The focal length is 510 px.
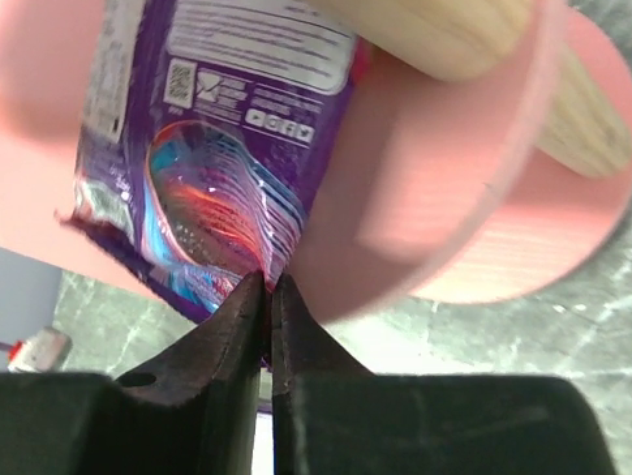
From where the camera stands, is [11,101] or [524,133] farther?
[11,101]

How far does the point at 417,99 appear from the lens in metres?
0.131

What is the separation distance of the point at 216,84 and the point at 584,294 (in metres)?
0.237

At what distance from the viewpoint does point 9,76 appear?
0.991 feet

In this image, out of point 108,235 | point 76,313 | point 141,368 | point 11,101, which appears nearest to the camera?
point 141,368

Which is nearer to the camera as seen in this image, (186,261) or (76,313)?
(186,261)

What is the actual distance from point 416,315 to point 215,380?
0.279 metres

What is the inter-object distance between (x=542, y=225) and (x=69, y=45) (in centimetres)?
26.1

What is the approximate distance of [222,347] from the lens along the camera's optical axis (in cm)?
9.2

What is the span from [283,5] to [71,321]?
0.625 meters

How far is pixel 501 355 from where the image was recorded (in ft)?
1.015

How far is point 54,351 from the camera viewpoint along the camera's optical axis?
410mm

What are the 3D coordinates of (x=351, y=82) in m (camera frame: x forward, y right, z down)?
(0.133, 0.009, -0.040)

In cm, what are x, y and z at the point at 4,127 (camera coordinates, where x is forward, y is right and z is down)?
(30.6, -19.5, -6.9)

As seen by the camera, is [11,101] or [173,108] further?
[11,101]

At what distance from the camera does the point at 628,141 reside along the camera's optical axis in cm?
23.3

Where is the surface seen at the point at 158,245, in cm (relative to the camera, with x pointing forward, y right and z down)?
(15.9, -5.0, 0.3)

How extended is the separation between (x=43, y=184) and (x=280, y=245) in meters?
0.192

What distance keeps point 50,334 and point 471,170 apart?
405mm

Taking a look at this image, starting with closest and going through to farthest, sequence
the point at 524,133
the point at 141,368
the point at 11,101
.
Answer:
the point at 141,368 → the point at 524,133 → the point at 11,101

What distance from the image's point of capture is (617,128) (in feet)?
0.688

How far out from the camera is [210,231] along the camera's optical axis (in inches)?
5.74

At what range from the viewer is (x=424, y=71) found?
0.123 meters
